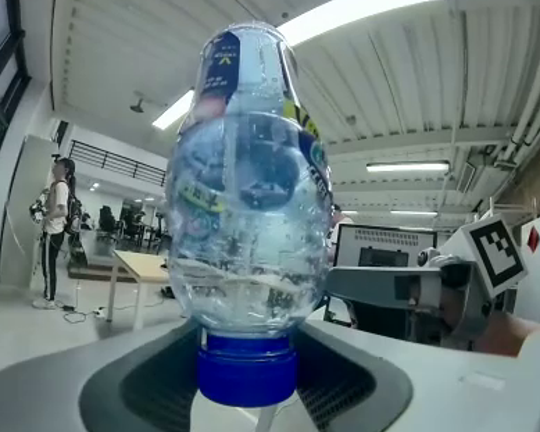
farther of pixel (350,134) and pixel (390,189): pixel (390,189)
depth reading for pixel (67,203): 1.42 metres
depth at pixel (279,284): 0.08 metres
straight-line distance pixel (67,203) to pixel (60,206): 0.08 metres
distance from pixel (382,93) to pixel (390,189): 2.43 metres
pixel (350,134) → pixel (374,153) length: 0.45 metres
